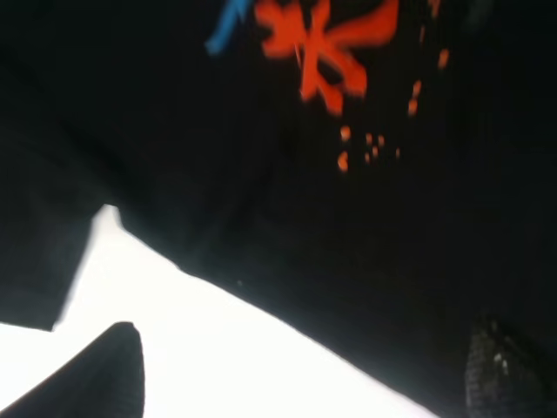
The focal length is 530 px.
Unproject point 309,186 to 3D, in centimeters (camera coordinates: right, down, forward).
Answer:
(1.6, -1.0, 26.7)

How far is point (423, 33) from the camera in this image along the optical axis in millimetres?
268

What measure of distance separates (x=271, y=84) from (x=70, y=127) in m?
0.103

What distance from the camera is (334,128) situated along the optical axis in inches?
10.53

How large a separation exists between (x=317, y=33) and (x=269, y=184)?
0.258ft

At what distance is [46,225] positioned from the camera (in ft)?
0.882

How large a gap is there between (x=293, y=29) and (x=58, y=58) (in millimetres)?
117

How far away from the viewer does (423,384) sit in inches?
10.87

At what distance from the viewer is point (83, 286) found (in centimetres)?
27.2

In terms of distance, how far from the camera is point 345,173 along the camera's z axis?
268mm

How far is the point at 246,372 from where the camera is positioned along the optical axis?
0.275 m

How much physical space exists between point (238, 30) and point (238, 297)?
13.5cm

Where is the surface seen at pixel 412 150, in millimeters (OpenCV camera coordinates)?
(68, -29, 270)

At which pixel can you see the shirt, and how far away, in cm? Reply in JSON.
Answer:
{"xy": [261, 174], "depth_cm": 26.6}

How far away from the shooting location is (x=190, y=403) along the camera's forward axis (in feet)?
0.900
